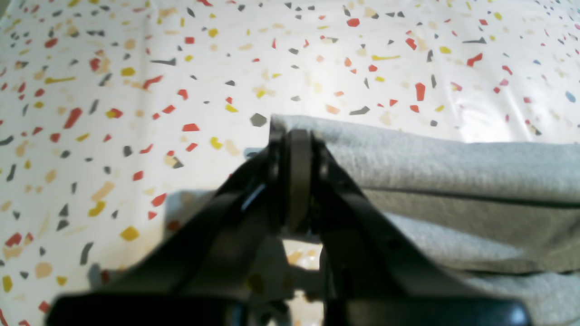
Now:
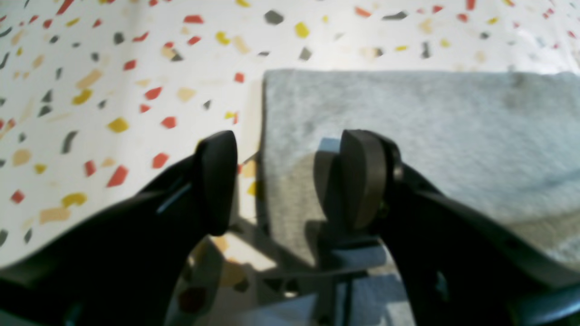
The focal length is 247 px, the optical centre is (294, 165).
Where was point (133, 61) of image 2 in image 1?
[141, 172]
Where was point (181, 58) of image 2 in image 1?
[182, 164]
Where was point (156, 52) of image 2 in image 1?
[160, 161]
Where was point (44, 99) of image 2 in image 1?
[61, 214]
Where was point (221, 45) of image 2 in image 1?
[215, 149]
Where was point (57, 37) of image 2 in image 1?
[68, 152]
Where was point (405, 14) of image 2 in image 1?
[368, 108]
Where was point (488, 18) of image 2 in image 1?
[437, 107]
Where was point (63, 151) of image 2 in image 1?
[82, 262]
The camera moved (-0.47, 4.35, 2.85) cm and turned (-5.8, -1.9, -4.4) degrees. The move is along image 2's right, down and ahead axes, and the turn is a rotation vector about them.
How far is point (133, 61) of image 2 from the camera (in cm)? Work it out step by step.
Same point in image 1: (141, 172)
Lens distortion: small
Corrected for the turn = (141, 172) rotated by (5.8, 1.9, 4.4) degrees = (152, 136)
Disparity in y = 136 - 61 = 75 px
Pixels from centre = 136 - 165 = -29 px
Depth = (focal length * move down - pixels from centre * move ahead) / disparity = (247 * 4.35 - (-29) * 2.85) / 75 = (1074.45 - (-82.65)) / 75 = 1157.1 / 75 = 15.4 cm
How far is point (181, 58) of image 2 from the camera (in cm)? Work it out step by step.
Same point in image 1: (182, 164)
Lens distortion: small
Corrected for the turn = (182, 164) rotated by (5.8, 1.9, 4.4) degrees = (192, 131)
Disparity in y = 131 - 58 = 73 px
Pixels from centre = 131 - 165 = -34 px
Depth = (focal length * move down - pixels from centre * move ahead) / disparity = (247 * 4.35 - (-34) * 2.85) / 73 = (1074.45 - (-96.9)) / 73 = 1171.35 / 73 = 16.0 cm
